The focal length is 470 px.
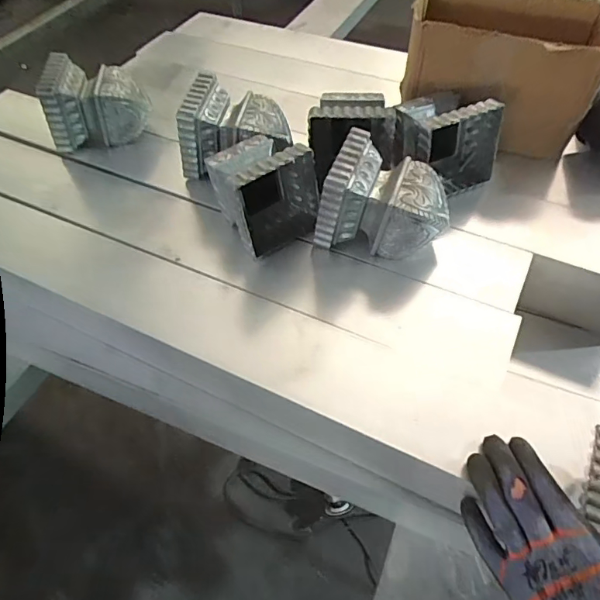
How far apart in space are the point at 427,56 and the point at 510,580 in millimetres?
582

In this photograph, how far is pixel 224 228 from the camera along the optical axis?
62.5 cm

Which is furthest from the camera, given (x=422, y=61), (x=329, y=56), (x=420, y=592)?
(x=329, y=56)

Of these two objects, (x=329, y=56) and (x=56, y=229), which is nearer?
(x=56, y=229)

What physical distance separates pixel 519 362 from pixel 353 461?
0.794 ft

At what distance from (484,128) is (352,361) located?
344 mm

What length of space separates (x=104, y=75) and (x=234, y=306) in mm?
447

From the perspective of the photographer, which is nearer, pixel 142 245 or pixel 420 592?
pixel 420 592

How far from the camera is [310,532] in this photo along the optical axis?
1.134 meters

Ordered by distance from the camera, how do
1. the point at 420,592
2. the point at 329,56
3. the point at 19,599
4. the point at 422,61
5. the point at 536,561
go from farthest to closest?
the point at 19,599 > the point at 329,56 > the point at 422,61 > the point at 420,592 > the point at 536,561

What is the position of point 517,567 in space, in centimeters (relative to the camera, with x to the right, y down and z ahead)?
(17.7, 21.8, 38.5)

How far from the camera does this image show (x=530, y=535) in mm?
382

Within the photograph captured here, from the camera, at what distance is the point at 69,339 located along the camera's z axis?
651 millimetres

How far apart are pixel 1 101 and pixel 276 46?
0.510m

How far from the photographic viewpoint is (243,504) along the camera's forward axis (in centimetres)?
119.8

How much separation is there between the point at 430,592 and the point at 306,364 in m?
0.304

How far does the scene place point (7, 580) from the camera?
110.9 centimetres

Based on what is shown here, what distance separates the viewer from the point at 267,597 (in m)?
1.061

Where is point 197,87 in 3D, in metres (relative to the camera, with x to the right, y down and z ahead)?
(-0.138, -0.286, 0.633)

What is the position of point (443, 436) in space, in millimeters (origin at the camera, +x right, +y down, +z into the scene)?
(136, 130, 450)

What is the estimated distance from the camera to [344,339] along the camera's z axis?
514 millimetres

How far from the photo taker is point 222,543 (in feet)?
3.701

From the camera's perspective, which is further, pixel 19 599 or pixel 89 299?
pixel 19 599
